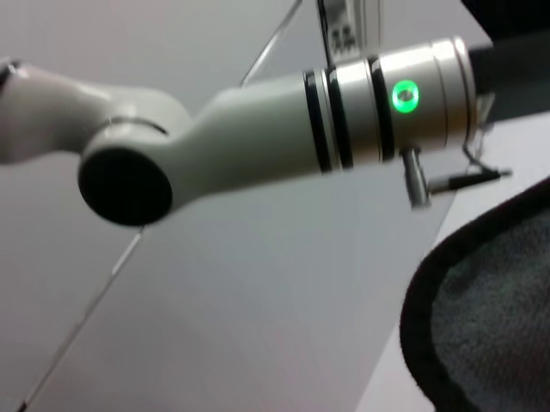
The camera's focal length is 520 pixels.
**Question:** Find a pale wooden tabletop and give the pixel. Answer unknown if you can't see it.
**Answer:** unknown

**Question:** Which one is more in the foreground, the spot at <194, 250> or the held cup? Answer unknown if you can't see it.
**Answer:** unknown

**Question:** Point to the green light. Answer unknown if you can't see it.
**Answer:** <406, 96>

